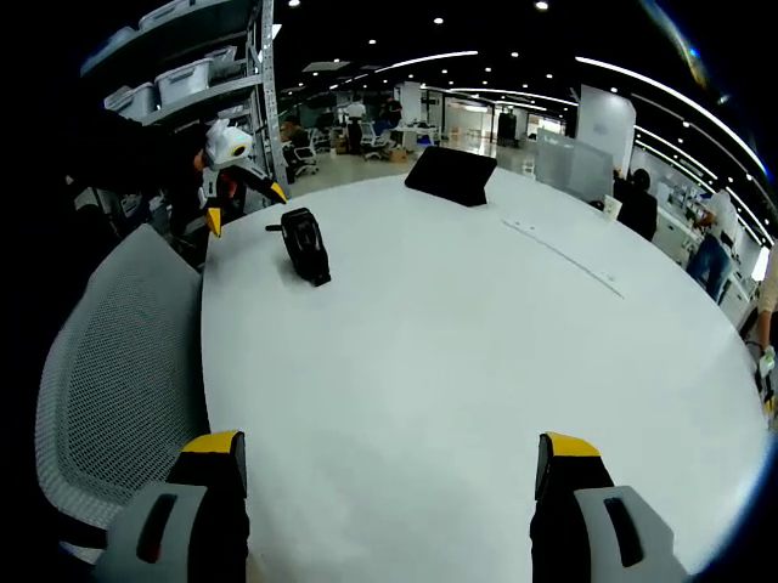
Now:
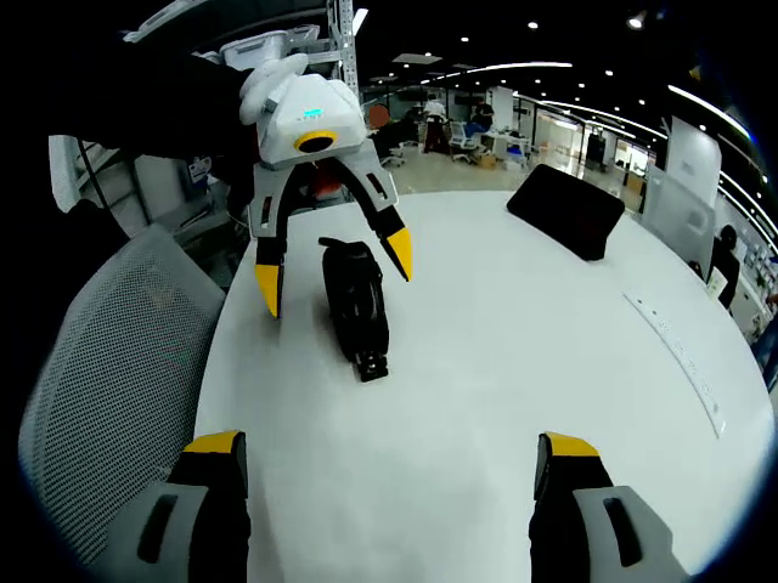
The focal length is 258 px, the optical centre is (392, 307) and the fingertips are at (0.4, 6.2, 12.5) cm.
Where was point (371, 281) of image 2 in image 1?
[313, 223]
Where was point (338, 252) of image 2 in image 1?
[291, 213]
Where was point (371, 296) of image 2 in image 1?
[314, 232]
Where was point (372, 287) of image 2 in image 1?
[315, 226]
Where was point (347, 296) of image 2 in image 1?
[299, 230]
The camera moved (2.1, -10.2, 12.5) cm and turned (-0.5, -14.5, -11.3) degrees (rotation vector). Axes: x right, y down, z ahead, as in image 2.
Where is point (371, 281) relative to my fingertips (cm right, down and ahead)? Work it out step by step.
Same point in image 1: (313, 223)
Lens distortion: too large to triangulate
Estimated depth ≈ 20.4 cm
Right of the camera = (x − centre x) × depth ÷ focal length = (371 − 392) × 20.4 ÷ 258 = -1.7 cm
Down from the camera = (y − centre y) × depth ÷ focal length = (281 − 307) × 20.4 ÷ 258 = -2.1 cm
From the fingertips = (right, down, depth) − fingertips = (-1.7, -2.1, 20.4) − (0.4, 6.2, 12.5) = (-2.1, -8.3, 7.9) cm
Would closing now pinch that exact spot? no
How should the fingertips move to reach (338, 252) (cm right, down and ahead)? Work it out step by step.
Same point in image 1: (291, 213)
Lens distortion: too large to triangulate
Estimated depth ≈ 21.9 cm
Right of the camera ≈ -4.7 cm
Down from the camera ≈ -4.9 cm
From the fingertips = (right, down, depth) − fingertips = (-4.7, -4.9, 21.9) − (0.4, 6.2, 12.5) = (-5.1, -11.1, 9.4) cm
Would closing now pinch that exact spot? no
